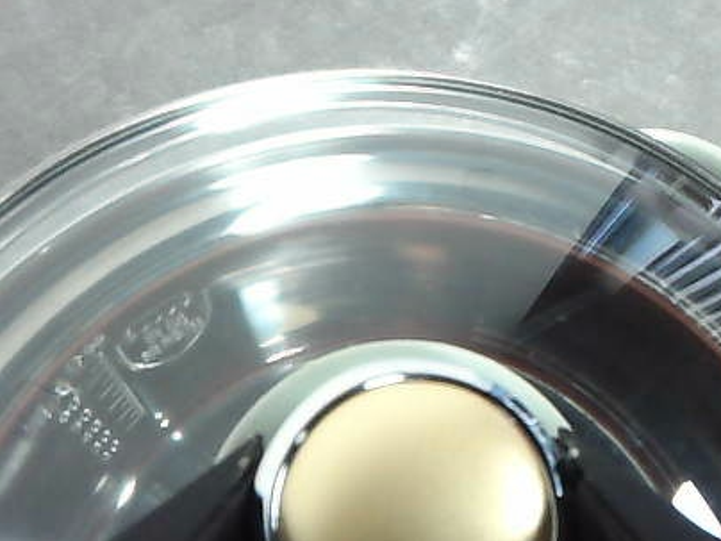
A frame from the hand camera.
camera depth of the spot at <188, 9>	43cm
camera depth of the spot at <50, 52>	41cm
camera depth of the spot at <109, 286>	18cm
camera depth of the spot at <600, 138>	18cm
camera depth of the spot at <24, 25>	42cm
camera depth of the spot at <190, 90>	40cm
